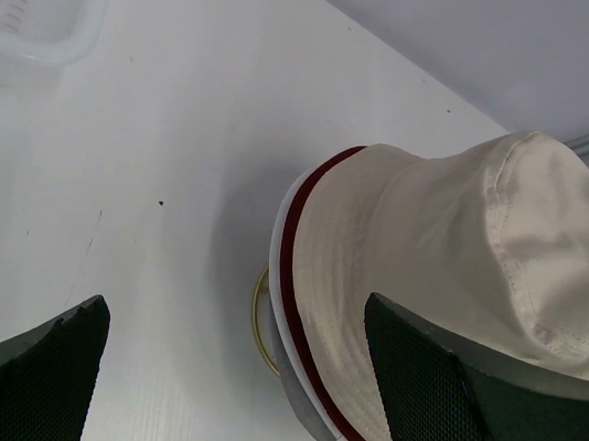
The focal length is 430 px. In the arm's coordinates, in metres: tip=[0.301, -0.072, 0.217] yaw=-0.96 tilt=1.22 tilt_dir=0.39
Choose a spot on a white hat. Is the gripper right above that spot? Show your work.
White hat: at (472, 237)
Going straight down, the gripper lands at: (93, 339)
Gap right in the image ≈ 0.131 m
Gap up in the image ≈ 0.041 m
Image right, in the arm's axes = (cos(yaw), sin(yaw)) = (cos(-0.96), sin(-0.96)) = (0.574, -0.819)
Image up, in the arm's axes = (-sin(yaw), cos(yaw)) = (0.819, 0.574)
Move = gap right * image right + gap up * image up = 0.131 * (0.574, -0.819) + 0.041 * (0.819, 0.574) = (0.109, -0.084) m
New position = tip + move = (0.301, -0.072) + (0.109, -0.084) = (0.410, -0.156) m
Length of the move = sqrt(0.109^2 + (-0.084)^2) = 0.138 m
Lined up (within 0.02 m)? 0.138 >= 0.02, so no
